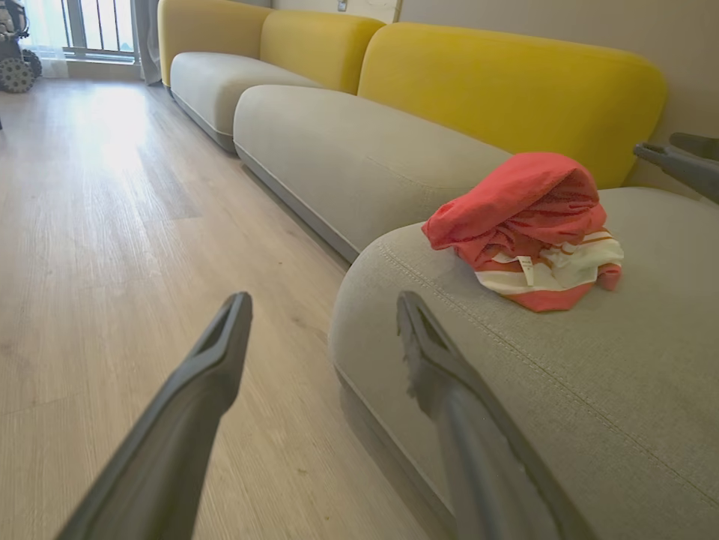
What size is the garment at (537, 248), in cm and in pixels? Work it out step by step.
Actual size ≈ 16.8 cm
Edges: (487, 177), (575, 303)
Size in pixels = sqrt((575 - 487)^2 + (303 - 177)^2) = 154 px
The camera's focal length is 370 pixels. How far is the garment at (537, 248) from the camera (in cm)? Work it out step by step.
Depth = focal length * actual size / size in pixels = 370 * 16.8 / 154 = 40.4 cm
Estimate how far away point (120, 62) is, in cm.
302.3
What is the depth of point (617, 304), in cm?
40.3
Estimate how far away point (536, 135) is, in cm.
107.1
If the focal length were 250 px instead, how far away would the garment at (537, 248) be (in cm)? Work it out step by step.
Depth = focal length * actual size / size in pixels = 250 * 16.8 / 154 = 27.3 cm
